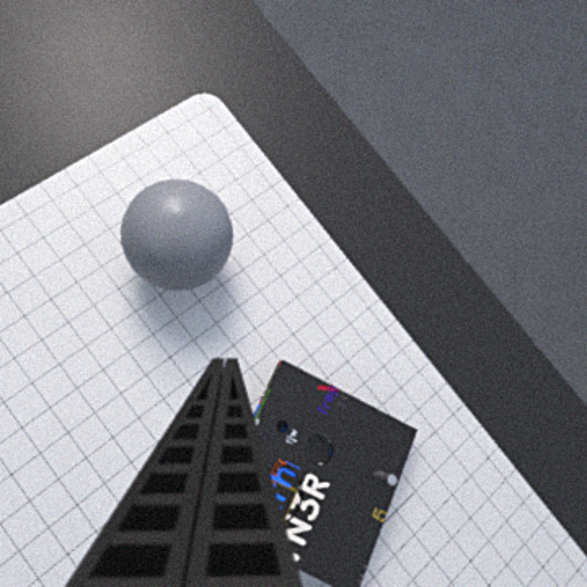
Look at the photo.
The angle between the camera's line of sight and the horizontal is 70°.
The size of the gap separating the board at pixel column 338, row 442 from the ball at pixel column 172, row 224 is 6 centimetres.
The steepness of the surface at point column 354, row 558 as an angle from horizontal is 0°.
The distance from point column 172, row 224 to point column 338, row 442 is 14 centimetres.
